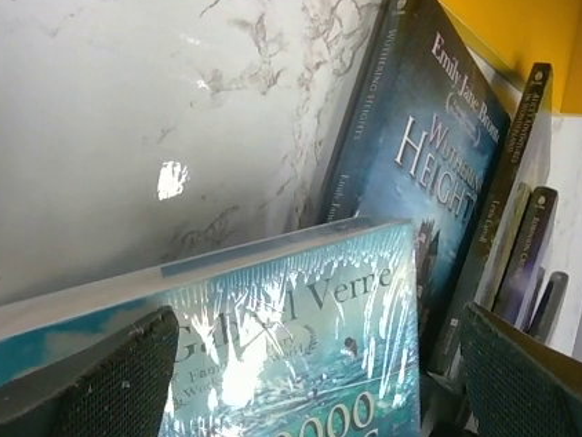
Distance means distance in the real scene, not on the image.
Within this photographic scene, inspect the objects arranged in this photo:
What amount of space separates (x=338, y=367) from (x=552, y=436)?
114 millimetres

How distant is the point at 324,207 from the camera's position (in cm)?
24.4

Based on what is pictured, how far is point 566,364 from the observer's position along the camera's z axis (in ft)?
0.309

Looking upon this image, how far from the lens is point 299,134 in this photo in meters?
0.235

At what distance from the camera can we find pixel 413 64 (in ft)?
0.825

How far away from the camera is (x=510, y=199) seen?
1.081ft

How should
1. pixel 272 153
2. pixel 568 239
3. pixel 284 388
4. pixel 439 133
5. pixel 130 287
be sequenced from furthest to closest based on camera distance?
pixel 568 239
pixel 439 133
pixel 272 153
pixel 284 388
pixel 130 287

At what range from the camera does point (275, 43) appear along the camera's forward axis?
215 mm

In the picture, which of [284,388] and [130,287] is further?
[284,388]

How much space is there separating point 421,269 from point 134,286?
0.181 meters

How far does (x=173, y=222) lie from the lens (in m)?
0.192

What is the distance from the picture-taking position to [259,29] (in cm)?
20.8

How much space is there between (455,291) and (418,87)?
4.96 inches

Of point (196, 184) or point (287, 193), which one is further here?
point (287, 193)

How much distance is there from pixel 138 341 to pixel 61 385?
0.098ft

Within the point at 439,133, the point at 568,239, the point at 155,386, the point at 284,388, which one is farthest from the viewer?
the point at 568,239

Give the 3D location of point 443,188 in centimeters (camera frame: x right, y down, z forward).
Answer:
(8.4, -1.7, 29.6)

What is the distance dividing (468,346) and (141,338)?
0.258 feet

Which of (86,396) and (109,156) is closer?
(86,396)

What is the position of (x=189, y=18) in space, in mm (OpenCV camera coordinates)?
(-33, -66, 184)

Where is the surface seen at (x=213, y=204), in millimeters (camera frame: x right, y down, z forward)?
(-29, -5, 204)

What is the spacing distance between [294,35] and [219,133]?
55 mm

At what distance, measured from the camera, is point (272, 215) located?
230 mm
